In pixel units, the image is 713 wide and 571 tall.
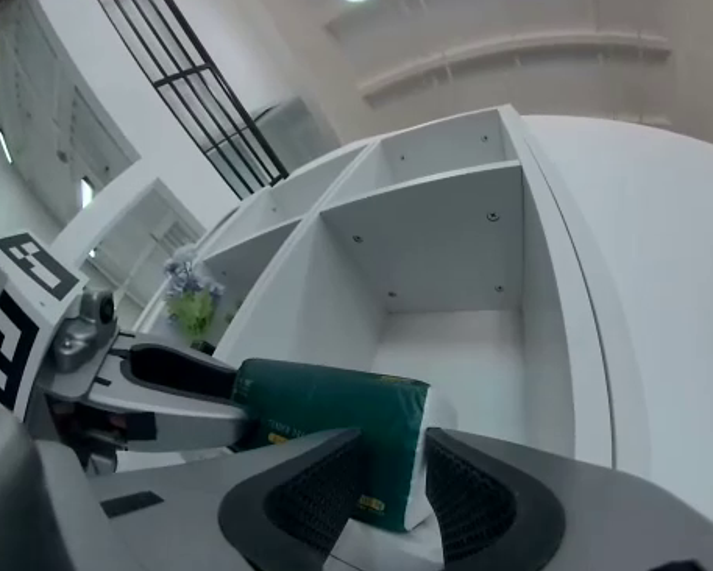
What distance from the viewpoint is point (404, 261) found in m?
0.35

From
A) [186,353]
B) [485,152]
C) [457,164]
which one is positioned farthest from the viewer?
[457,164]

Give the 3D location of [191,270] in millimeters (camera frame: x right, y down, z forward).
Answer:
(-350, -37, 467)

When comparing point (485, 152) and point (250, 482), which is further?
point (485, 152)

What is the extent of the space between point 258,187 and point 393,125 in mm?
2024

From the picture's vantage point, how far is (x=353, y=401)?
11.1 cm

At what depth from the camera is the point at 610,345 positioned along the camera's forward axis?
63 millimetres

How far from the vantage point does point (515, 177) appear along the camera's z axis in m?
0.20

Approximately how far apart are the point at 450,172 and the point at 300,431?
271 mm

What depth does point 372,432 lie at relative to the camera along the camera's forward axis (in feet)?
0.33

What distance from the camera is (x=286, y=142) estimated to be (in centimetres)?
320.9

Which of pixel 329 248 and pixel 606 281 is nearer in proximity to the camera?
pixel 606 281

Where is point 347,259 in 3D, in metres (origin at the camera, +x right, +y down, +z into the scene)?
(-0.015, -0.041, 0.378)

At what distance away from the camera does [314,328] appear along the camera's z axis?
1.024ft

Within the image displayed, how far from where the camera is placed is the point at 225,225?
0.66m

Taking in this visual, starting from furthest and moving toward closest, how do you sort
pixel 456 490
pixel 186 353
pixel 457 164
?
1. pixel 457 164
2. pixel 186 353
3. pixel 456 490

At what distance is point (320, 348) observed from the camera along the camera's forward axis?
1.046 feet

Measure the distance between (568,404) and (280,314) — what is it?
27.0 centimetres

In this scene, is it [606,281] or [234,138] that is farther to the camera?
[234,138]

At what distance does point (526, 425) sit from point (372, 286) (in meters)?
0.33

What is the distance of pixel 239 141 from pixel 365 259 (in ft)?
9.44

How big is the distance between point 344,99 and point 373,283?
12.067ft

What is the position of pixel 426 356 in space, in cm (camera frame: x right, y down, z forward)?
(11.5, 11.8, 36.8)
